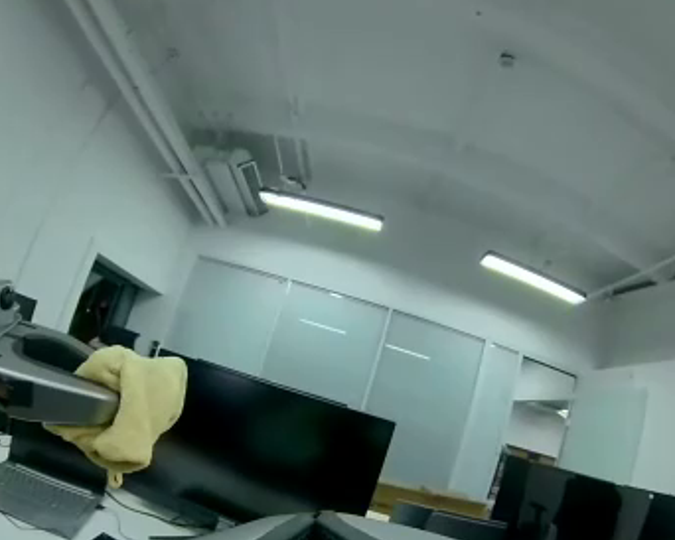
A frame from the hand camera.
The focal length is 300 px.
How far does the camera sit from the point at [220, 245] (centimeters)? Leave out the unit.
352.7
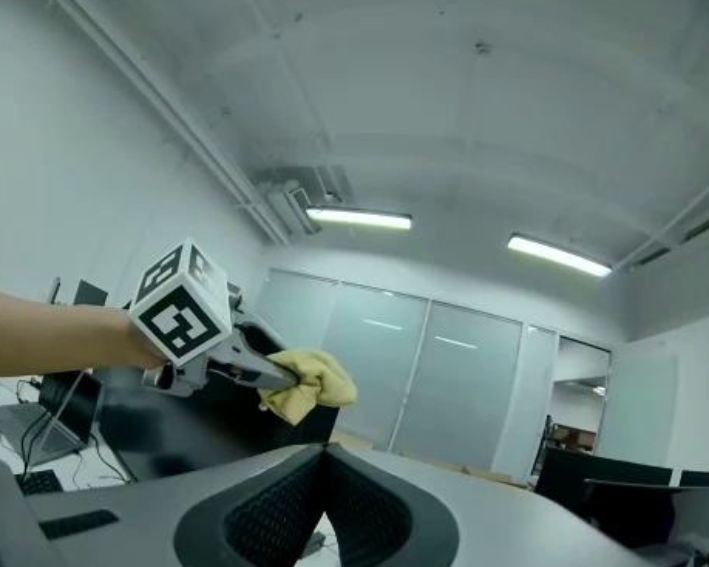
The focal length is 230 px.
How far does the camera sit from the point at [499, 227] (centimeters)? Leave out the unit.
301.0
